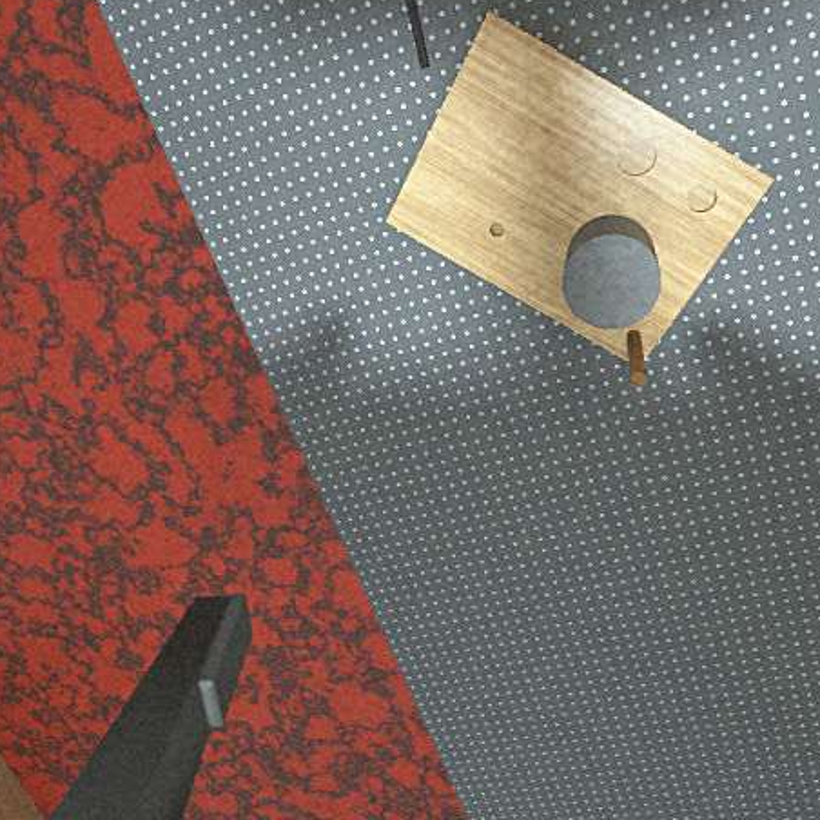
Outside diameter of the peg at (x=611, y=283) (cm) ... 5.0 centimetres
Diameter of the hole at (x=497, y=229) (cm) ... 0.8 centimetres
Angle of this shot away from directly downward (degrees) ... 28°
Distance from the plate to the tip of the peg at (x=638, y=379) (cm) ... 6.7 centimetres
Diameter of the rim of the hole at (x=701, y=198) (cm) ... 1.6 centimetres
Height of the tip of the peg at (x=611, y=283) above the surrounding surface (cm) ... 5.4 centimetres
